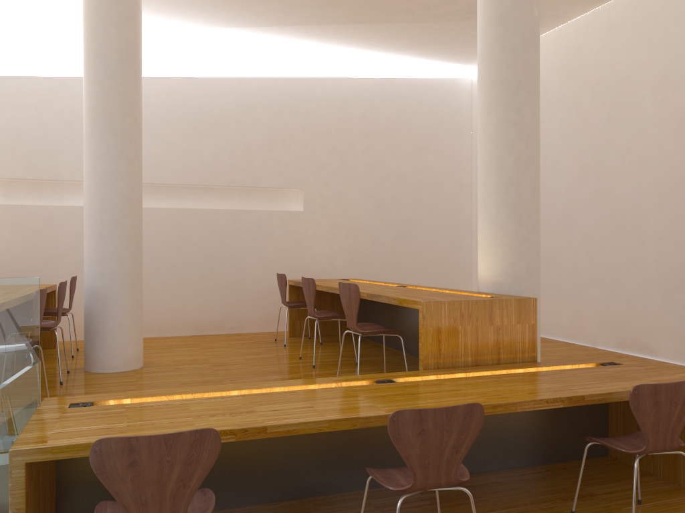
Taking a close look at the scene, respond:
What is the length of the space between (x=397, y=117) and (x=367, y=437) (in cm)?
491

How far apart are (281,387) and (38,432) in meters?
1.08

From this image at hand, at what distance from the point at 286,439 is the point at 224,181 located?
4.11 metres

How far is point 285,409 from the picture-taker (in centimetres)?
246

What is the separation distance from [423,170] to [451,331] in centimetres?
428

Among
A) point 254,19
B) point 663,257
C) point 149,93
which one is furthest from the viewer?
point 149,93

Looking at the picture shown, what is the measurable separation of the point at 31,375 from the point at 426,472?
1.68 metres

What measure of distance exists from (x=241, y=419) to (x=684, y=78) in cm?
434

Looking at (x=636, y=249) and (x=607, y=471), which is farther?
(x=636, y=249)

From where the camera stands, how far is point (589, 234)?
5.60m

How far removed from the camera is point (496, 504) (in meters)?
2.94

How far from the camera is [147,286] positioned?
630 cm

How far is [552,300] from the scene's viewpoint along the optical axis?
6114mm

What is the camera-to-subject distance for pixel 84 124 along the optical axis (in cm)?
447

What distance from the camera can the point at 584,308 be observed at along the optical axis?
567 centimetres

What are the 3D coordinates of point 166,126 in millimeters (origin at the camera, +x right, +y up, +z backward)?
(-1883, 1396, -6363)

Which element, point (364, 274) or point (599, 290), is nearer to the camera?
point (599, 290)

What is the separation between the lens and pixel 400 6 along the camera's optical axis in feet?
18.2

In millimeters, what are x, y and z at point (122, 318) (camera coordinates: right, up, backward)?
(-1652, -464, -4446)

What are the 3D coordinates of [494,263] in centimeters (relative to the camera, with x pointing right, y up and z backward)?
(104, -5, -406)

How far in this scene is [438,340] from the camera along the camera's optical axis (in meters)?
3.33

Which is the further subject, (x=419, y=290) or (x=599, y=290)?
(x=599, y=290)

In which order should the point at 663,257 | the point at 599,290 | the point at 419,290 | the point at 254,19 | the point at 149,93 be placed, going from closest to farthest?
the point at 419,290, the point at 663,257, the point at 599,290, the point at 254,19, the point at 149,93
